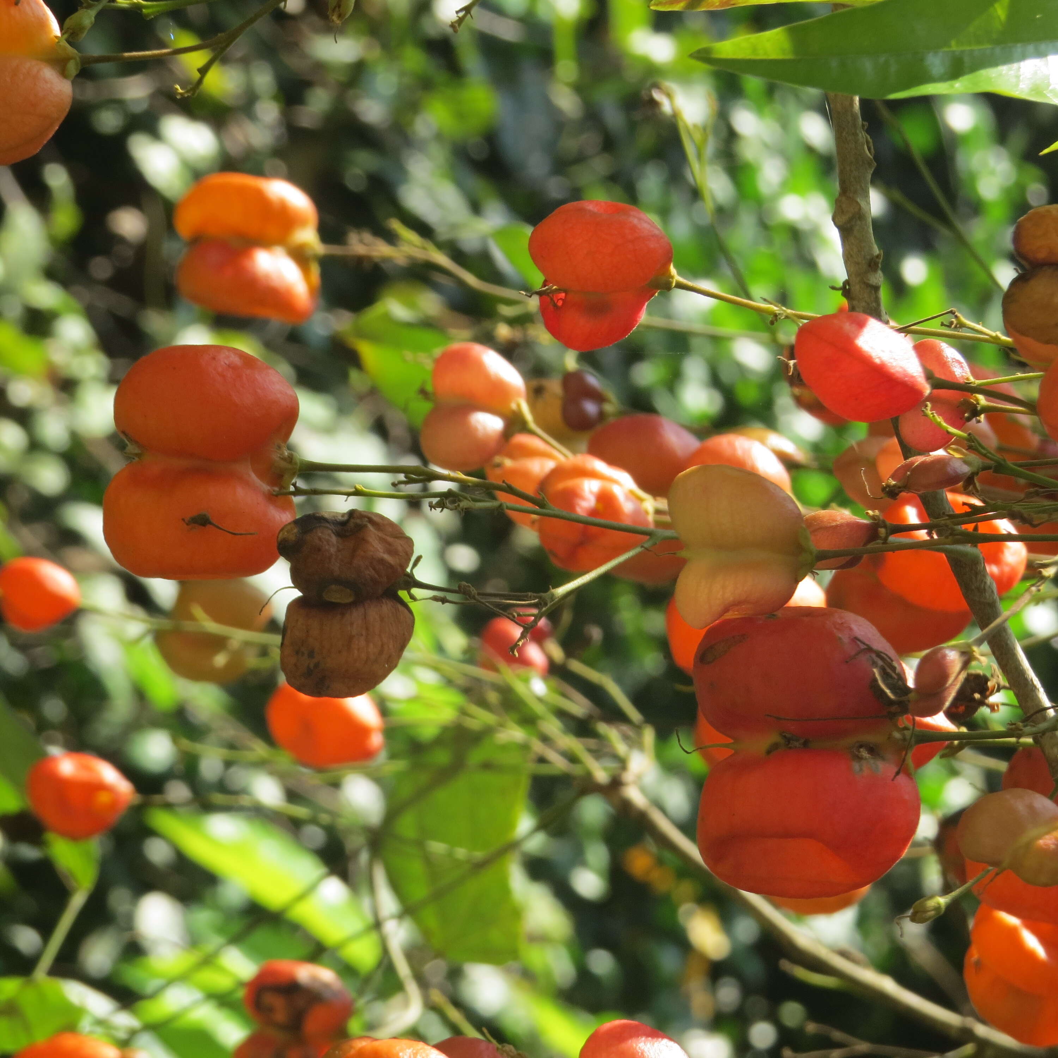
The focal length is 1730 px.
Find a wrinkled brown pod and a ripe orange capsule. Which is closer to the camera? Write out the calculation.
Wrinkled brown pod: pixel (345, 555), depth ≈ 17.4 cm
Ripe orange capsule: pixel (1032, 1006), depth ≈ 20.6 cm
Comparison: 17.4 < 20.6
Answer: wrinkled brown pod
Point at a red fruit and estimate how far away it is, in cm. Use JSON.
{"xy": [806, 820], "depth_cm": 17.0}
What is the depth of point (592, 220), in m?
0.19
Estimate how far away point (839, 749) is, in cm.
17.5
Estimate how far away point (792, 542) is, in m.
0.18
